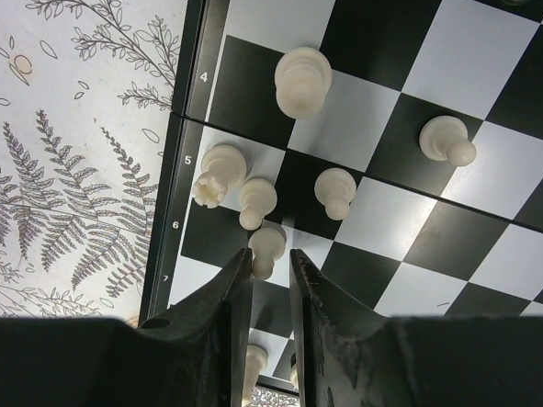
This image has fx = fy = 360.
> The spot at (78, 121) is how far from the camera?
around 15.9 centimetres
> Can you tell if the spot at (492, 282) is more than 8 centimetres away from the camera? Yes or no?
yes
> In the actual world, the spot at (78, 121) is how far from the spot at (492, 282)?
around 19.6 centimetres
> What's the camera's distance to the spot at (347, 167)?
around 13.9 centimetres
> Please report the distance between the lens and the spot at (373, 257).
around 15.6 centimetres
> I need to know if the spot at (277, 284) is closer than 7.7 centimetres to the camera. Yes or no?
no
